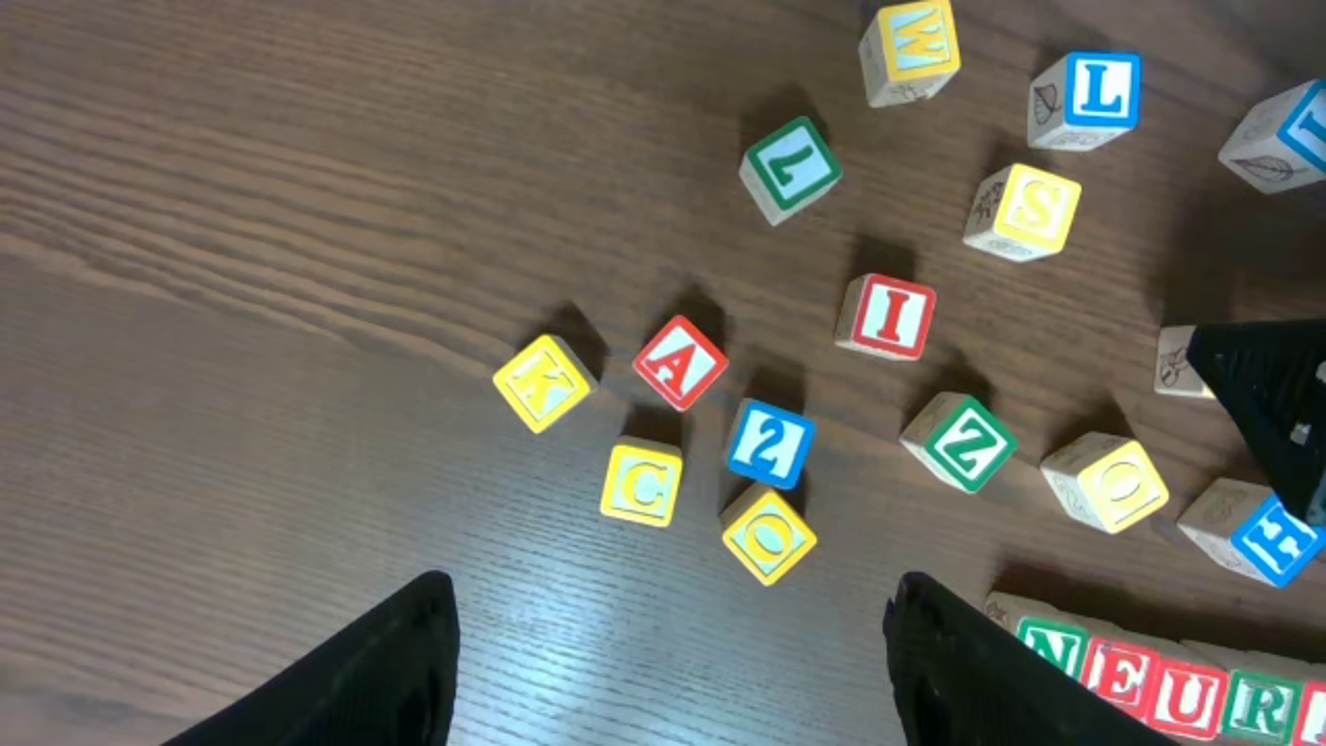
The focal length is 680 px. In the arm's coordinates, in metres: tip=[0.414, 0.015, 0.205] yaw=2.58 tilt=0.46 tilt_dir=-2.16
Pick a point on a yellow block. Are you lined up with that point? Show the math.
Yellow block: at (643, 483)
Spot straight below the gripper: (660, 459)
Gap right in the image ≈ -0.007 m
Gap up in the image ≈ -0.010 m
Image right, in the arm's axes = (cos(yaw), sin(yaw)) = (cos(2.58), sin(2.58)) = (-0.846, 0.533)
Image up, in the arm's axes = (-sin(yaw), cos(yaw)) = (-0.533, -0.846)
Move = gap right * image right + gap up * image up = -0.007 * (-0.846, 0.533) + (-0.010) * (-0.533, -0.846) = (0.011, 0.005) m
New position = tip + move = (0.414, 0.015) + (0.011, 0.005) = (0.425, 0.020) m
Length of the move = sqrt(0.011^2 + 0.005^2) = 0.012 m
Lined up (within 0.02 m)? 0.012 < 0.02, so yes
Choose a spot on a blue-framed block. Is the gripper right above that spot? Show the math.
Blue-framed block: at (775, 469)
Spot straight below the gripper: (660, 459)
Gap right in the image ≈ 0.048 m
Gap up in the image ≈ -0.004 m
Image right, in the arm's axes = (cos(yaw), sin(yaw)) = (cos(2.58), sin(2.58)) = (-0.846, 0.533)
Image up, in the arm's axes = (-sin(yaw), cos(yaw)) = (-0.533, -0.846)
Move = gap right * image right + gap up * image up = 0.048 * (-0.846, 0.533) + (-0.004) * (-0.533, -0.846) = (-0.038, 0.029) m
New position = tip + move = (0.414, 0.015) + (-0.038, 0.029) = (0.376, 0.044) m
Length of the move = sqrt((-0.038)^2 + 0.029^2) = 0.048 m
Lined up (within 0.02 m)? 0.048 >= 0.02, so no
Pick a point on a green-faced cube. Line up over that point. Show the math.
Green-faced cube: at (790, 173)
Spot straight below the gripper: (660, 459)
Gap right in the image ≈ 0.052 m
Gap up in the image ≈ 0.117 m
Image right, in the arm's axes = (cos(yaw), sin(yaw)) = (cos(2.58), sin(2.58)) = (-0.846, 0.533)
Image up, in the arm's axes = (-sin(yaw), cos(yaw)) = (-0.533, -0.846)
Move = gap right * image right + gap up * image up = 0.052 * (-0.846, 0.533) + 0.117 * (-0.533, -0.846) = (-0.106, -0.071) m
New position = tip + move = (0.414, 0.015) + (-0.106, -0.071) = (0.308, -0.056) m
Length of the move = sqrt((-0.106)^2 + (-0.071)^2) = 0.128 m
Lined up already (within 0.02 m)? 0.128 >= 0.02, so no
